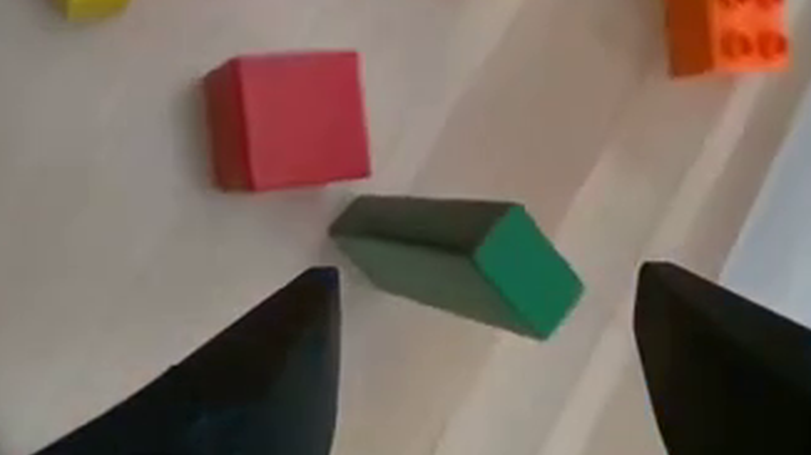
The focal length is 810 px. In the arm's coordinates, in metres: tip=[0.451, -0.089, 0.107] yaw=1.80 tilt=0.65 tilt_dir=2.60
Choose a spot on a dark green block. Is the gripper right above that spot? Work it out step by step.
Dark green block: at (463, 267)
Going straight down, the gripper lands at: (249, 285)
Offset right in the picture ≈ 0.021 m
Offset up in the picture ≈ 0.005 m
Picture right, in the arm's axes = (cos(yaw), sin(yaw)) = (cos(1.80), sin(1.80)) = (-0.227, 0.974)
Picture up, in the arm's axes = (-sin(yaw), cos(yaw)) = (-0.974, -0.227)
Move = offset right × picture right + offset up × picture up = 0.021 × (-0.227, 0.974) + 0.005 × (-0.974, -0.227) = (-0.010, 0.019) m
New position = tip + move = (0.451, -0.089) + (-0.010, 0.019) = (0.441, -0.070) m
Length of the move = √((-0.010)² + 0.019²) = 0.021 m
Lined up (within 0.02 m)? 0.021 ≥ 0.02, so no
